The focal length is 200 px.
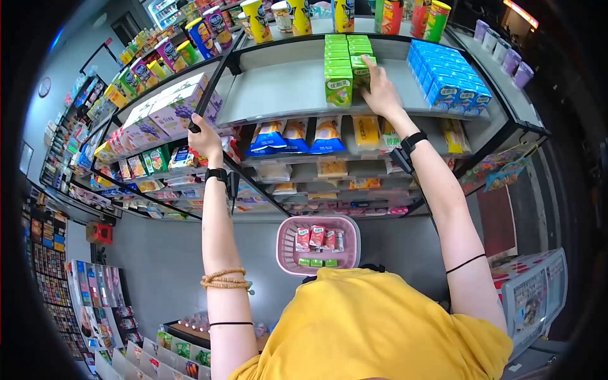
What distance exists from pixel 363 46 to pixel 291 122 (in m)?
0.33

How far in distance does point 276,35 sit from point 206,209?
0.70 m

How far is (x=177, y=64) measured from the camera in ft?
1.80

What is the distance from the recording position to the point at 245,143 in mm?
680

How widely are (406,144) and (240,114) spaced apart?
1.539ft

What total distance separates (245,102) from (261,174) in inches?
12.57

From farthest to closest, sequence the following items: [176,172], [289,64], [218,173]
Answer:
[176,172] → [289,64] → [218,173]

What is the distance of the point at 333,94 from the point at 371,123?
22.2 centimetres

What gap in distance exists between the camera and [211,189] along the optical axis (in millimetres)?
388

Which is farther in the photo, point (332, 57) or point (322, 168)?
point (322, 168)

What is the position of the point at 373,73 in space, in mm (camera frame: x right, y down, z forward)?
(139, -269, 395)

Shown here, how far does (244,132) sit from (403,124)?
0.55m

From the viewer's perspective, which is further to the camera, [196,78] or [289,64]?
[289,64]

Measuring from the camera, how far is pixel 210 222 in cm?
34.0

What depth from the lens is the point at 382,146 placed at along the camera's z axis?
23.83 inches

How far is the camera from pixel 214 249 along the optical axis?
1.036 ft

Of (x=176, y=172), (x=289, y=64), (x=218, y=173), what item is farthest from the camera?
(x=176, y=172)

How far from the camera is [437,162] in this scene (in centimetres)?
32.9

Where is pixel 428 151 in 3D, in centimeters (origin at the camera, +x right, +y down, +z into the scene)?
(23.2, -7.2, 34.8)

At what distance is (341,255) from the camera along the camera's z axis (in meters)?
1.09

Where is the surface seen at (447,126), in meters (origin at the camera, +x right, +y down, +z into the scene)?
(0.519, -0.237, 0.615)

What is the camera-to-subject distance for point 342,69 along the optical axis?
1.303 ft

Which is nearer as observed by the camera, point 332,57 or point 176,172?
point 332,57
